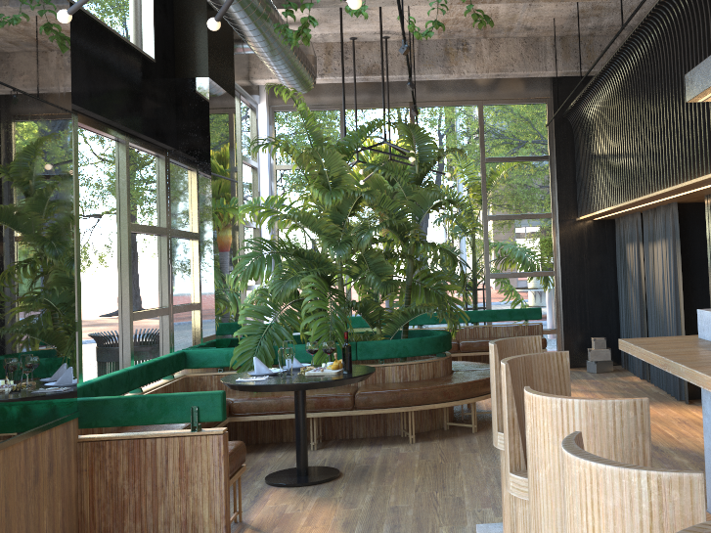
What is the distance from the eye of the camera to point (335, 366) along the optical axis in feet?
21.0

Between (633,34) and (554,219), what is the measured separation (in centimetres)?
474

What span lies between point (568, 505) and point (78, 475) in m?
3.94

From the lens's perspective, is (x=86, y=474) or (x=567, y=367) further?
(x=86, y=474)

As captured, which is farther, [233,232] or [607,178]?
[607,178]

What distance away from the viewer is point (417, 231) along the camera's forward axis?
854cm

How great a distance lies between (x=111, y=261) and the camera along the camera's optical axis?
6891 millimetres

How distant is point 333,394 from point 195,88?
9.94ft

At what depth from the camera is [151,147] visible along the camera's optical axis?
766 centimetres

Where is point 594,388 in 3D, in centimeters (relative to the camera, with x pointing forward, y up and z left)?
(973, -141, -272)

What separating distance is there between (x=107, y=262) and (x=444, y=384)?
2.85 metres

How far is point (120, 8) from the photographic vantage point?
699 cm

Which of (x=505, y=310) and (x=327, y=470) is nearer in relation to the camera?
(x=327, y=470)

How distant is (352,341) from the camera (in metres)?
8.20

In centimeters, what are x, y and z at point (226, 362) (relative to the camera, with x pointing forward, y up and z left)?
(794, -83, 110)

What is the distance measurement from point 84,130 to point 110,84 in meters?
0.38

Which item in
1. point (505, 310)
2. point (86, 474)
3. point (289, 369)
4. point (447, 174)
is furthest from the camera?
point (505, 310)

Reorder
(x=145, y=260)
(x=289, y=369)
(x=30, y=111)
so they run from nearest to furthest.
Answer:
(x=30, y=111)
(x=289, y=369)
(x=145, y=260)

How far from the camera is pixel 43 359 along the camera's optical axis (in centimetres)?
471

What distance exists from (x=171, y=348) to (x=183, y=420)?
3.10 m

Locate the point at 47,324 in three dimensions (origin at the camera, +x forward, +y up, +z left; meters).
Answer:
(4.76, -0.29, 1.55)

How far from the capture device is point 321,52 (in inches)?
448

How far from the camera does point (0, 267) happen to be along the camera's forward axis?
4297 millimetres
